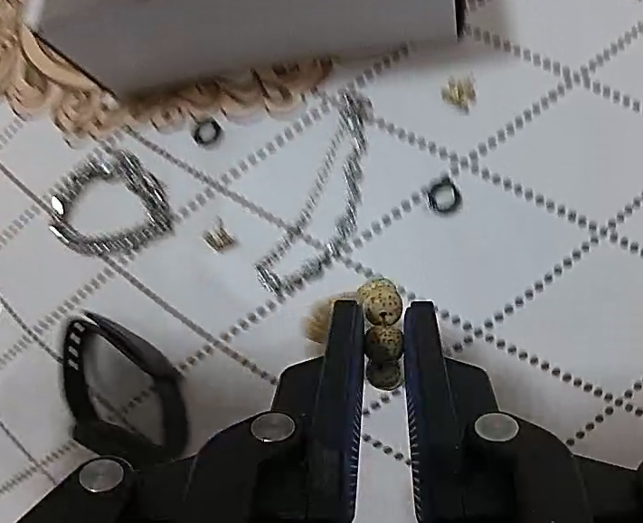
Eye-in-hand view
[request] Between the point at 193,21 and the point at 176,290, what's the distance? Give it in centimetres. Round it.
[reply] 12 centimetres
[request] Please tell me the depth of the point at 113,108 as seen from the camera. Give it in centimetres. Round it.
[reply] 27 centimetres
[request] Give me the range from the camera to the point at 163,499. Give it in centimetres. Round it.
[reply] 7 centimetres
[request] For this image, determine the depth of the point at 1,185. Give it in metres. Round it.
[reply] 0.28 metres
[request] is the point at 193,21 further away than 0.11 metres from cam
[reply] yes
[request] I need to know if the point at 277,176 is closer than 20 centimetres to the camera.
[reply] no
